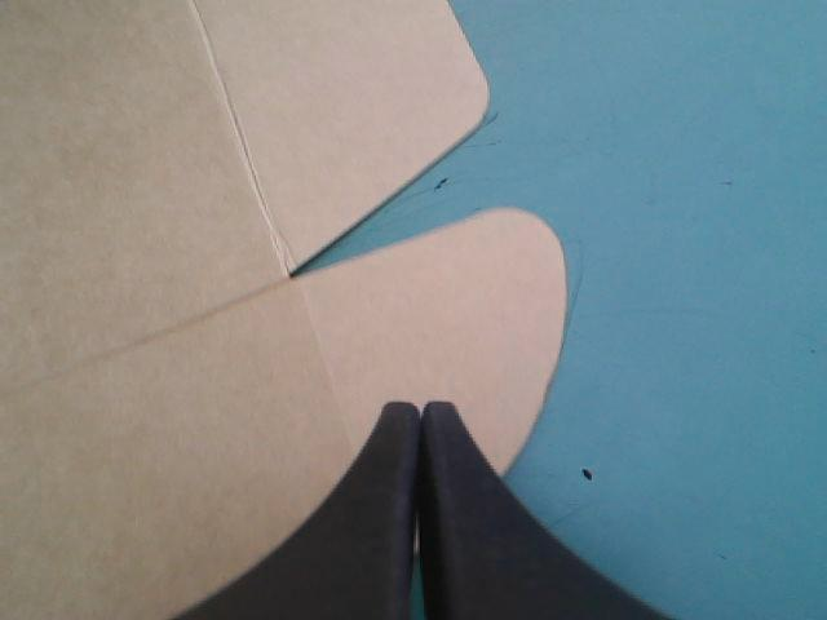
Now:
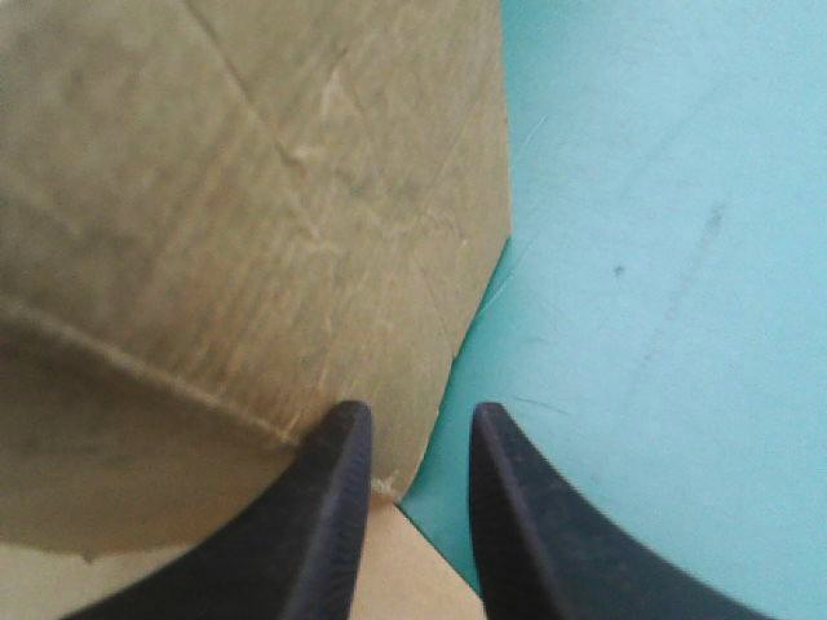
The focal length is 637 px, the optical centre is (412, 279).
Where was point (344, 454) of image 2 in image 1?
on the gripper
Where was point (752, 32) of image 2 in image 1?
out of view
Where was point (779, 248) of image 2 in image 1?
out of view
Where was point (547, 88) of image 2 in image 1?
out of view
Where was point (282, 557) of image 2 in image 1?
on the gripper
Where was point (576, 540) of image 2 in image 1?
on the gripper
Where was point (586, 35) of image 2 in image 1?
out of view
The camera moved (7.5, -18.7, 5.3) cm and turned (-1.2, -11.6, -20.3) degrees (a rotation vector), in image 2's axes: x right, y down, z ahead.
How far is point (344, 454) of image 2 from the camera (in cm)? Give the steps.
In image 1: it moves with the camera, so can't triangulate
Estimated depth ~ 9.6 cm
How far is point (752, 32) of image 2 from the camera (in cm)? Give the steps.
In image 1: out of view, so can't triangulate
Estimated depth ~ 24.5 cm
